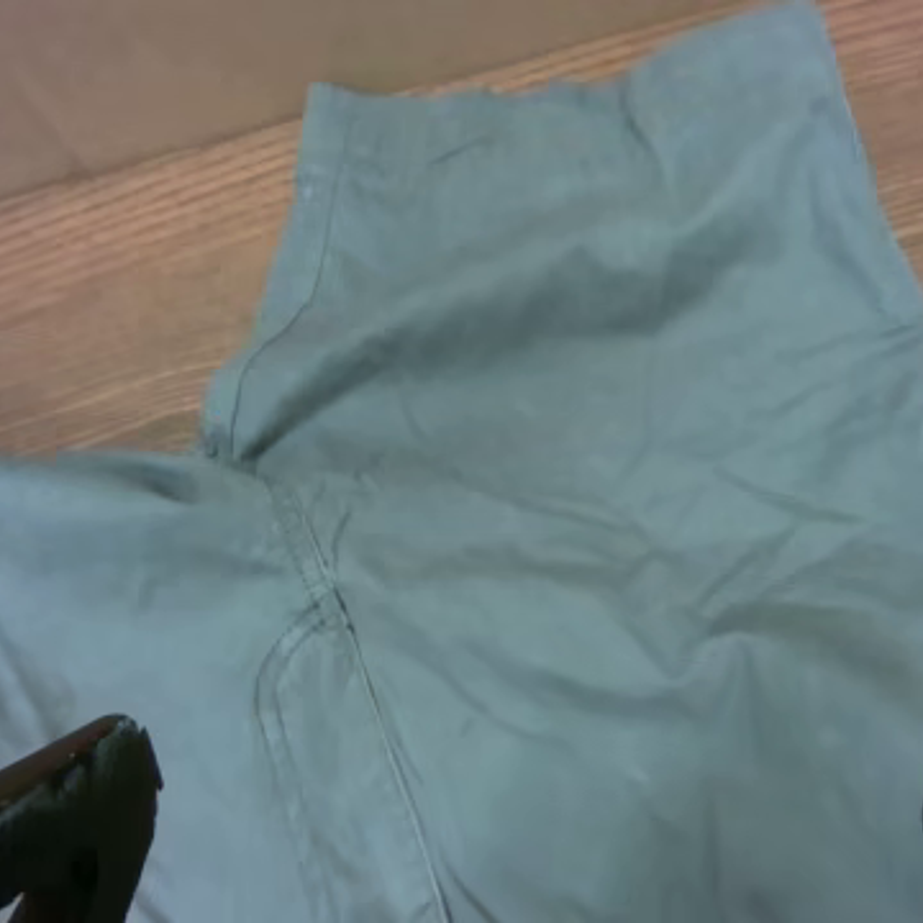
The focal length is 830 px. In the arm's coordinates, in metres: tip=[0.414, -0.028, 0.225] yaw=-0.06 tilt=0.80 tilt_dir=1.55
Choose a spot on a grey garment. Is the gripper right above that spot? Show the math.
Grey garment: at (552, 619)
Spot straight below the gripper: (564, 776)
Error right in the image ≈ -0.006 m
Error up in the image ≈ 0.060 m
Image right, in the arm's axes = (cos(yaw), sin(yaw)) = (cos(-0.06), sin(-0.06)) = (0.998, -0.060)
Image up, in the arm's axes = (-sin(yaw), cos(yaw)) = (0.060, 0.998)
Move = error right × image right + error up × image up = -0.006 × (0.998, -0.060) + 0.060 × (0.060, 0.998) = (-0.002, 0.060) m
New position = tip + move = (0.414, -0.028) + (-0.002, 0.060) = (0.412, 0.032) m
Length of the move = √((-0.002)² + 0.060²) = 0.060 m
Lined up (within 0.02 m)? 0.060 ≥ 0.02, so no
